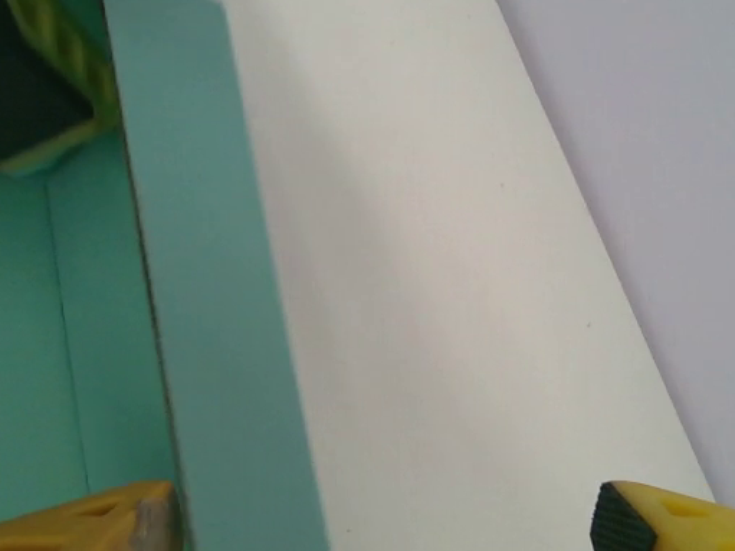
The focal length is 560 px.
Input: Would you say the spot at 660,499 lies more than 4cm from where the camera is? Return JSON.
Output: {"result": true}
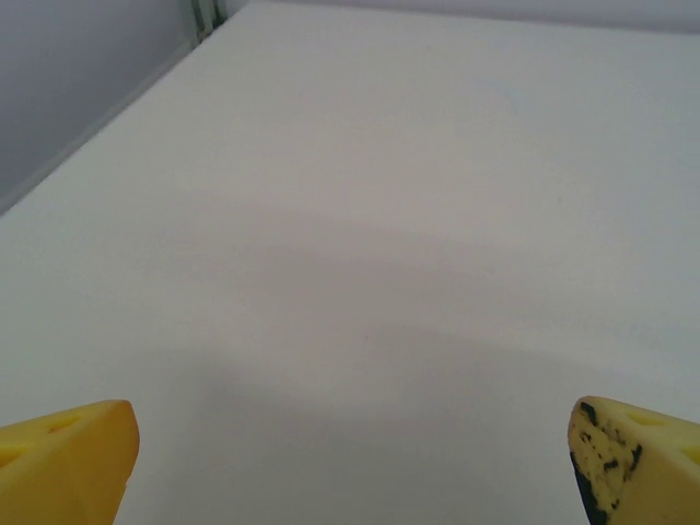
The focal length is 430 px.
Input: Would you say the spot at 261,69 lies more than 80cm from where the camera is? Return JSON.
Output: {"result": false}
